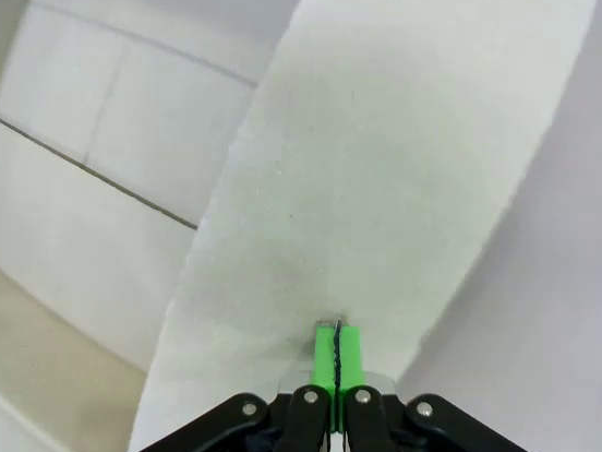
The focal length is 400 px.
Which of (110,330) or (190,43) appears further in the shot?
(110,330)

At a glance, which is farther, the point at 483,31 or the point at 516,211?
the point at 516,211

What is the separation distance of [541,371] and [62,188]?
1.178 ft

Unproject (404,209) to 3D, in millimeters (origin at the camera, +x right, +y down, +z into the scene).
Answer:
(33, -6, 125)

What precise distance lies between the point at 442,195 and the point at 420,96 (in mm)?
33

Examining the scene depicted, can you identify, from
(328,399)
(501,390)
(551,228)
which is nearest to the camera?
(328,399)

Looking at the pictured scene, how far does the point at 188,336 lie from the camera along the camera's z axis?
135 millimetres

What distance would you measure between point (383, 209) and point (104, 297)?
22.3 centimetres

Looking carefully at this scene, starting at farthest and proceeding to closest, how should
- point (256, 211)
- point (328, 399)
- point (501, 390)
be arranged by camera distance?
point (501, 390) → point (256, 211) → point (328, 399)

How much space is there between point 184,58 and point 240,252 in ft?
0.50

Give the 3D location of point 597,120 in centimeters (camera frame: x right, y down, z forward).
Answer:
(18.1, -6.7, 18.9)

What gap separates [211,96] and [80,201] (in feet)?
0.39

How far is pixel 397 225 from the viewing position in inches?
4.95

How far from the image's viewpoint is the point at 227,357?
137 millimetres

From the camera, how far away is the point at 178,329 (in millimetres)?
134

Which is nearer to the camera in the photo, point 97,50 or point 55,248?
point 97,50

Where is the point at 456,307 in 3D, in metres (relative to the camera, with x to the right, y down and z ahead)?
(0.094, 0.049, 0.224)

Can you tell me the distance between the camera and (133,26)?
0.721ft

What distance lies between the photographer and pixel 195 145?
229 millimetres

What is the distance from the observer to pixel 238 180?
0.12 m

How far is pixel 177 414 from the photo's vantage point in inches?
5.65

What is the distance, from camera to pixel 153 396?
0.14m

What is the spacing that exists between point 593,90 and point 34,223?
0.40m
